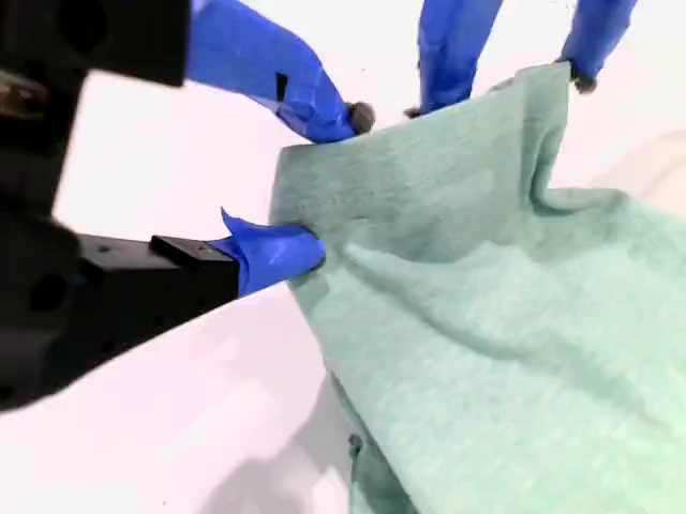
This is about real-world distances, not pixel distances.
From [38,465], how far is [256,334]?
11.7 cm

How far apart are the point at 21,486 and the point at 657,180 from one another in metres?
0.334

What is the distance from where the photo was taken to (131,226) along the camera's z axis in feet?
1.090

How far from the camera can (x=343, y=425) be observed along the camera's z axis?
7.42 inches

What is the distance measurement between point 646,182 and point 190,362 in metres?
0.244

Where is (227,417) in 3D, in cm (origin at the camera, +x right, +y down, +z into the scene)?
(-6.2, 8.3, 20.8)

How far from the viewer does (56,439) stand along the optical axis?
0.228m

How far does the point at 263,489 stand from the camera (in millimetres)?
182

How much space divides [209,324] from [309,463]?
0.336 ft

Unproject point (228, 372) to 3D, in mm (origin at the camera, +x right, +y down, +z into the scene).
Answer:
(-67, 66, 224)

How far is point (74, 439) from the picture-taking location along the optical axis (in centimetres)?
22.5

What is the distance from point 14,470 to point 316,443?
15.3cm

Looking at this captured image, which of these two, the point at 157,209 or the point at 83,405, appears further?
the point at 157,209

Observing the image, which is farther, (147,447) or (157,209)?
(157,209)

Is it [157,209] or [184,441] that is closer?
[184,441]

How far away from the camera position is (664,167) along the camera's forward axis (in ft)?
0.751

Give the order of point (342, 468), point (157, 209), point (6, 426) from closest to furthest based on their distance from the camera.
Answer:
point (342, 468), point (6, 426), point (157, 209)

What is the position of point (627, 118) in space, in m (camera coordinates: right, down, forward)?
(0.144, -0.079, 0.261)

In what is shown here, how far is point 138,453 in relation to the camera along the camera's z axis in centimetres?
20.9

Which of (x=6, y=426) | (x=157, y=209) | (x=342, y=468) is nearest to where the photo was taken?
(x=342, y=468)

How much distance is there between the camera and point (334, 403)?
0.196 meters

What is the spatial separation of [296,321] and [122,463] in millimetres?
99

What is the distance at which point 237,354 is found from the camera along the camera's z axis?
9.04 inches
